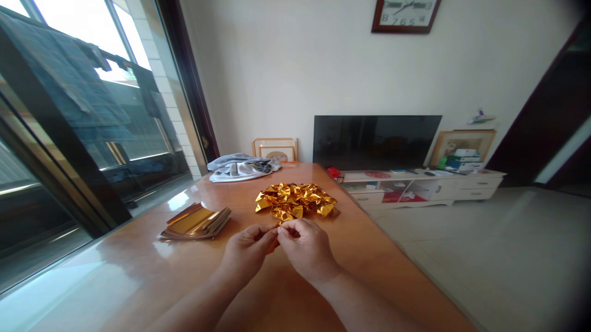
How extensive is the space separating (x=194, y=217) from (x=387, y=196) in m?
1.790

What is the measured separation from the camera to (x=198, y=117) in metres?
1.216

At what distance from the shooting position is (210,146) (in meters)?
1.387

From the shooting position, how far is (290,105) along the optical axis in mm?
1352

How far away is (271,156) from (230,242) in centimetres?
149.4

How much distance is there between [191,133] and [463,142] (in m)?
3.198

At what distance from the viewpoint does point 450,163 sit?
1.817 m

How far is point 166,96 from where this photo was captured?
116.7 centimetres

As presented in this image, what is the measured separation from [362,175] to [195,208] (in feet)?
5.006

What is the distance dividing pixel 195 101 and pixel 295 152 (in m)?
1.044

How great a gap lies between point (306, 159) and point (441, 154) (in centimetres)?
173.8

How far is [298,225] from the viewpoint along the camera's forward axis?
0.272 meters

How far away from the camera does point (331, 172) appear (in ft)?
4.997

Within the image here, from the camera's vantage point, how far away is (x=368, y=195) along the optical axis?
1567mm

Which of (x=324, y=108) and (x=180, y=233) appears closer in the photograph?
(x=180, y=233)

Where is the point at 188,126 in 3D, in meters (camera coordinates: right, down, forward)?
(-0.912, -0.495, 1.242)

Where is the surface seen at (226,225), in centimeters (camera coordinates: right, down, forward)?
(-22.1, 23.1, 46.2)

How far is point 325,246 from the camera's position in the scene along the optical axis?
0.248m

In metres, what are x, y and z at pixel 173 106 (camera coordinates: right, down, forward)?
(-1.004, -0.693, 1.200)
